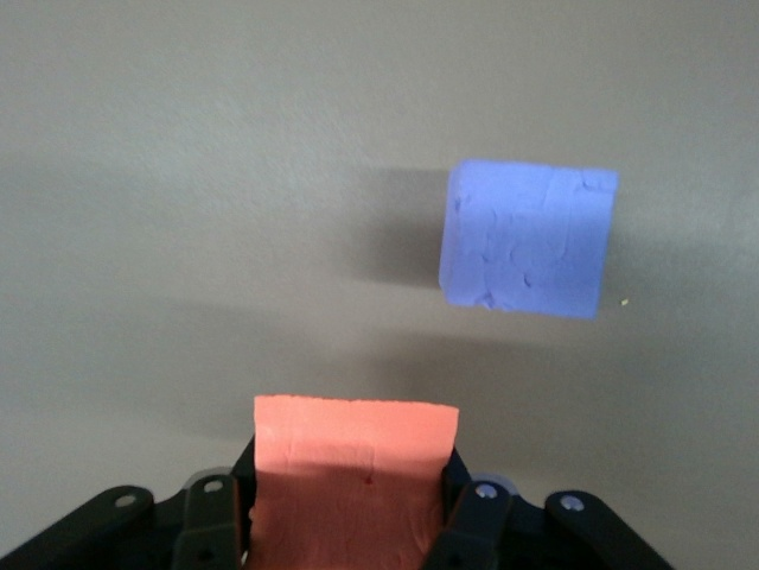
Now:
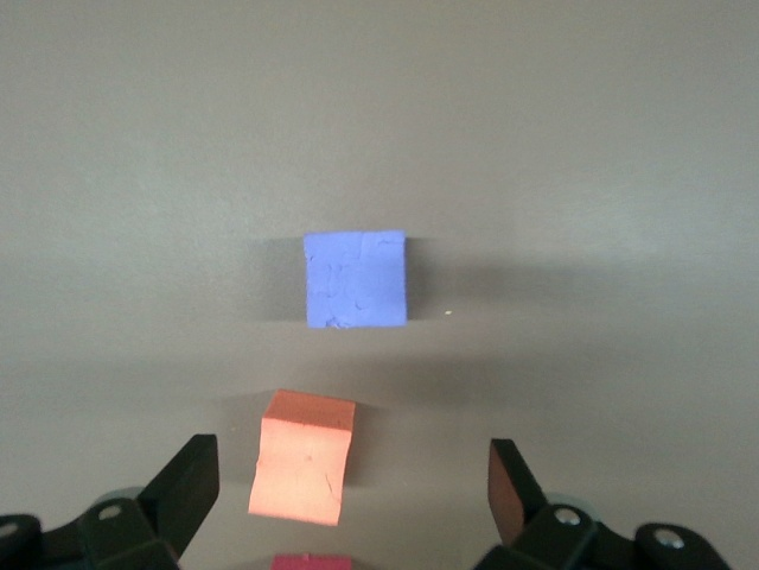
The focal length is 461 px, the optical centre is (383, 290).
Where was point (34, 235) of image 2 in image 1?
[82, 130]
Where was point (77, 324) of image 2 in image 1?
[127, 255]
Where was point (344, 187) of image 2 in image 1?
[506, 103]
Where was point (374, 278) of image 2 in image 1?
[559, 241]
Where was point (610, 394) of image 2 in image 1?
out of view
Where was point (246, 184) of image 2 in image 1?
[366, 85]
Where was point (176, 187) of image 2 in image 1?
[269, 80]
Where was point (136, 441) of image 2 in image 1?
[188, 411]
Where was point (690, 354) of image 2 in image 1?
out of view
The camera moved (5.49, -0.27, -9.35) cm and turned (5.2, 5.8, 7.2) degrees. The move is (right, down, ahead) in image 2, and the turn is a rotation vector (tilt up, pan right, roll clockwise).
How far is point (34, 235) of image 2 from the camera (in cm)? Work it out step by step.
Same point in image 1: (82, 130)
Lens distortion: small
Corrected for the turn = (82, 130) rotated by (-5.2, -5.8, -7.2) degrees = (3, 209)
Shift in x = 3 - 34 = -31 px
Pixels from centre = 3 - 383 = -380 px
Depth = (focal length * move right - pixels from centre * move ahead) / shift = (461 * 5.49 - (-380) * (-9.35)) / (-31) = (2530.89 - 3553) / (-31) = -1022.11 / (-31) = 33.0 cm
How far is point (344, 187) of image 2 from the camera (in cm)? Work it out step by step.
Same point in image 1: (506, 103)
Lens distortion: small
Corrected for the turn = (506, 103) rotated by (-5.2, -5.8, -7.2) degrees = (434, 143)
Shift in x = 434 - 344 = 90 px
Pixels from centre = 434 - 383 = 51 px
Depth = (focal length * move right - pixels from centre * move ahead) / shift = (461 * 5.49 - 51 * (-9.35)) / 90 = (2530.89 - (-476.85)) / 90 = 3007.74 / 90 = 33.4 cm
